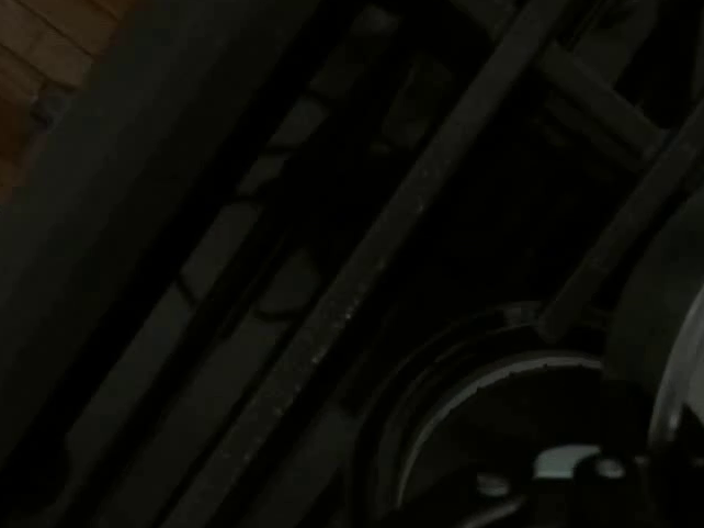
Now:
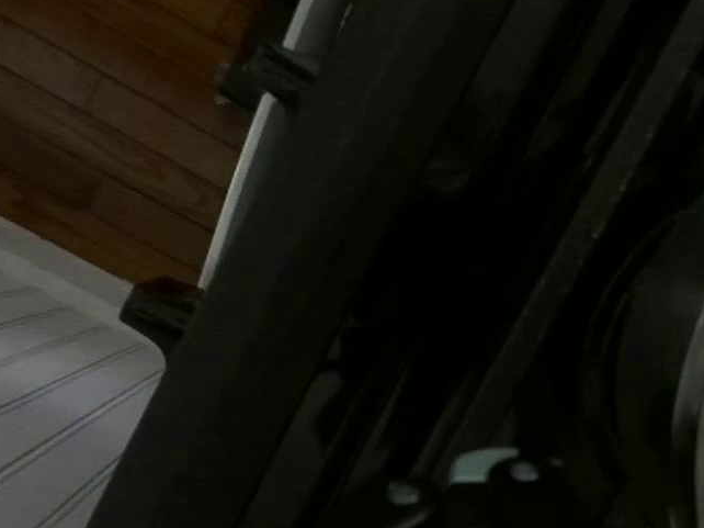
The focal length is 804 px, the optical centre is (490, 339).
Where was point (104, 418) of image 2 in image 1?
out of view
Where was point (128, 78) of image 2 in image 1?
[74, 32]
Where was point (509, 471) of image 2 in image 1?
on the gripper
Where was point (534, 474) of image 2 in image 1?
on the gripper
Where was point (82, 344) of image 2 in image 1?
out of view
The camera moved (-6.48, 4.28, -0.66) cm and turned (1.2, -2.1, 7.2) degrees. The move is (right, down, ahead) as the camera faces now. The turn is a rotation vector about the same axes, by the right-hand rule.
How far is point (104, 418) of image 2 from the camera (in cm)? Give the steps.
Match in image 1: out of view, so can't triangulate
Depth ≈ 69.8 cm
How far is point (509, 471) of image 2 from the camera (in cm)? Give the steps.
Match in image 1: it moves with the camera, so can't triangulate
Depth ≈ 12.5 cm
